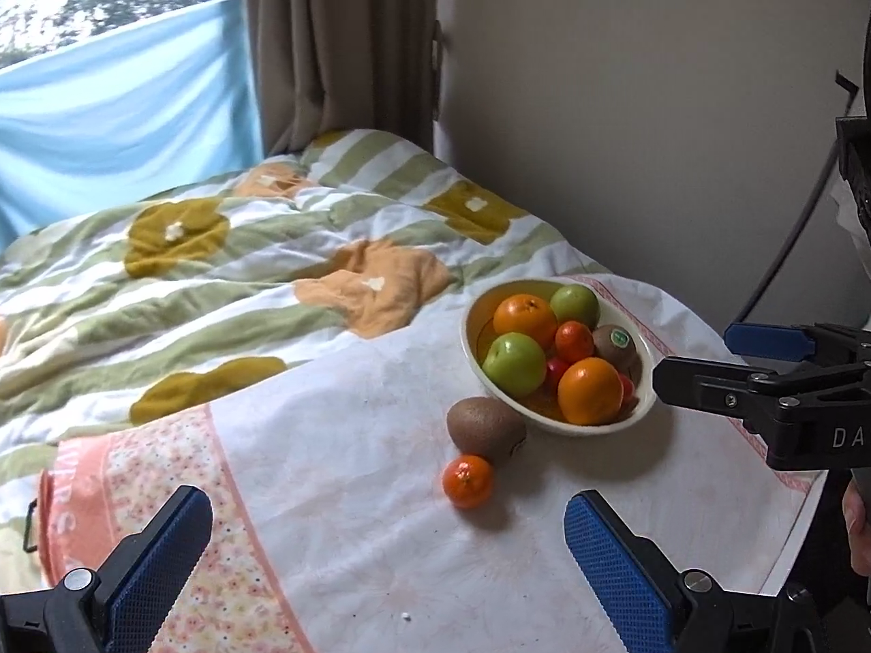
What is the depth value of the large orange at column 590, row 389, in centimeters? From where the picture was taken, the large orange at column 590, row 389 is about 30.2 centimeters away.
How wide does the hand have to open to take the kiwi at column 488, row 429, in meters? For the kiwi at column 488, row 429, the width is 0.061 meters.
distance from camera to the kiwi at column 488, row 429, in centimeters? The camera sees the kiwi at column 488, row 429 at a depth of 29.5 centimeters.
